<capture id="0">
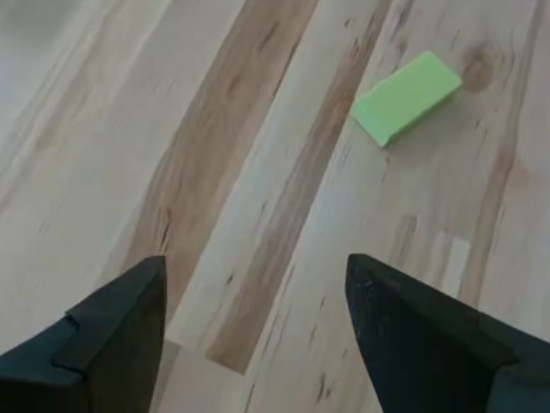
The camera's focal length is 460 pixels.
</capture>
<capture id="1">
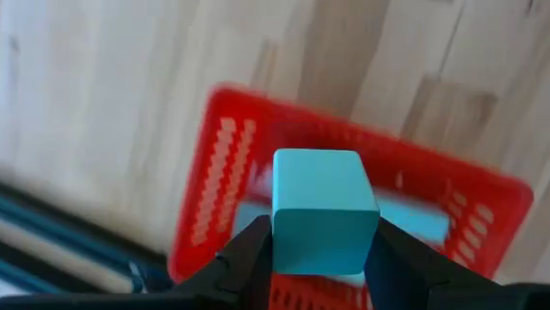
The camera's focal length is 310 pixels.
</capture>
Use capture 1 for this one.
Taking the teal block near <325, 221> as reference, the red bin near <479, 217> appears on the right side in the photo.
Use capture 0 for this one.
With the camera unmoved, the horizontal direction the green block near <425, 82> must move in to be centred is left.
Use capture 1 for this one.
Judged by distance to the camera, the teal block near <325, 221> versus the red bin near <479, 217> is closer.
